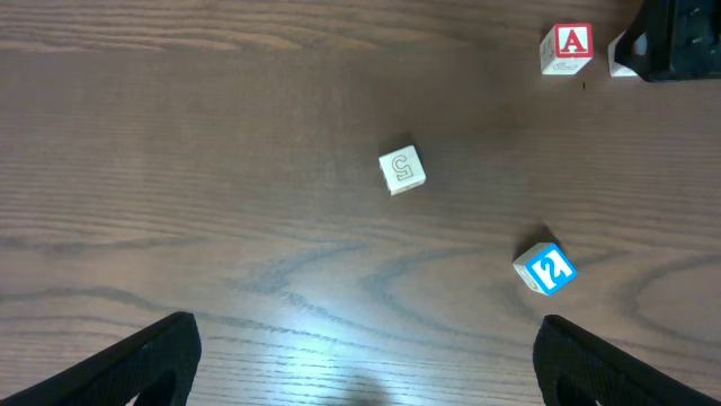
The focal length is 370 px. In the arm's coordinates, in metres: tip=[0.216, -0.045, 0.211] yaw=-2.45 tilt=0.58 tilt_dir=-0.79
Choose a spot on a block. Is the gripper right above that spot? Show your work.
Block: pixel (403, 174)
Spot straight below the gripper: (375, 274)
Offset right in the image ≈ 0.023 m
Offset up in the image ≈ 0.081 m
Image right, in the arm's axes = (cos(yaw), sin(yaw)) = (cos(-2.45), sin(-2.45)) = (-0.770, -0.638)
Image up, in the arm's axes = (-sin(yaw), cos(yaw)) = (0.638, -0.770)
Move = offset right * image right + offset up * image up = 0.023 * (-0.770, -0.638) + 0.081 * (0.638, -0.770) = (0.034, -0.077) m
Goal = tip + move = (0.216, -0.045) + (0.034, -0.077) = (0.250, -0.122) m
Distance to move = sqrt(0.034^2 + (-0.077)^2) = 0.084 m
Lined up (within 0.02 m)? 0.084 >= 0.02, so no
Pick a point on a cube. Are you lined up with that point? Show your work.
Cube: pixel (567, 44)
Spot straight below the gripper: (375, 274)
Offset right in the image ≈ 0.154 m
Offset up in the image ≈ 0.188 m
Image right, in the arm's axes = (cos(yaw), sin(yaw)) = (cos(-2.45), sin(-2.45)) = (-0.770, -0.638)
Image up, in the arm's axes = (-sin(yaw), cos(yaw)) = (0.638, -0.770)
Move = offset right * image right + offset up * image up = 0.154 * (-0.770, -0.638) + 0.188 * (0.638, -0.770) = (0.001, -0.243) m
Goal = tip + move = (0.216, -0.045) + (0.001, -0.243) = (0.217, -0.288) m
Distance to move = sqrt(0.001^2 + (-0.243)^2) = 0.243 m
Lined up (within 0.02 m)? 0.243 >= 0.02, so no
